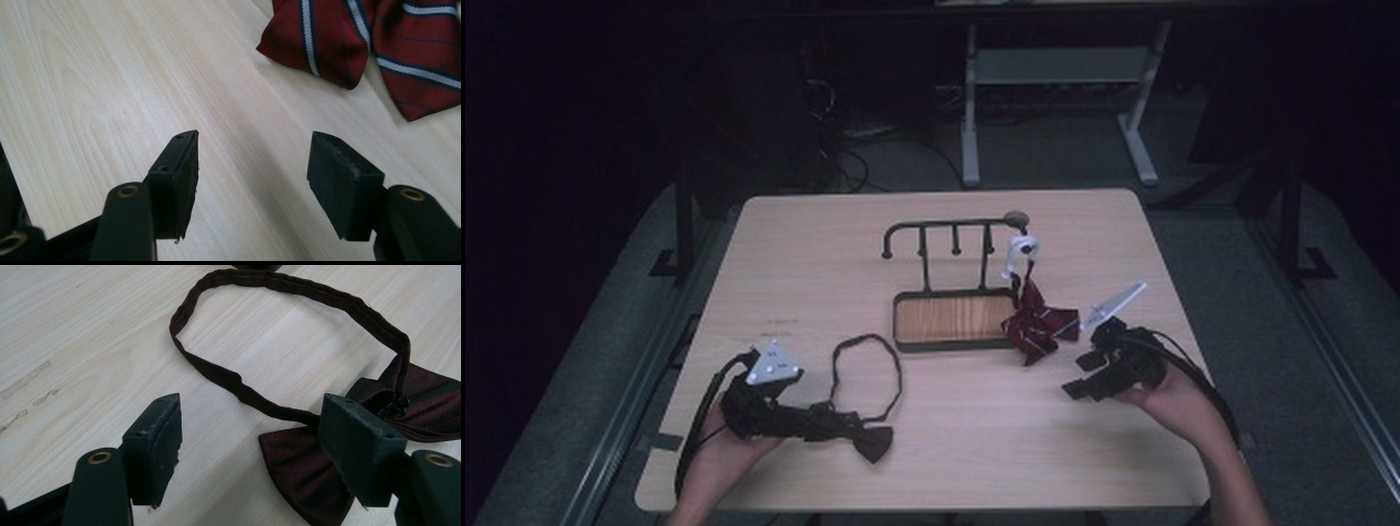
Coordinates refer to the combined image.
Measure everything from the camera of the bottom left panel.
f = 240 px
### Please report the distance between the lens and the spot at pixel 390,457.
A) 4.1 inches
B) 2.6 inches
C) 1.6 inches
B) 2.6 inches

### Please report the distance between the lens and the spot at pixel 287,372.
A) 6.3 inches
B) 3.4 inches
A) 6.3 inches

### Please report the distance between the lens and the spot at pixel 63,483.
A) 11.9 inches
B) 5.5 inches
B) 5.5 inches

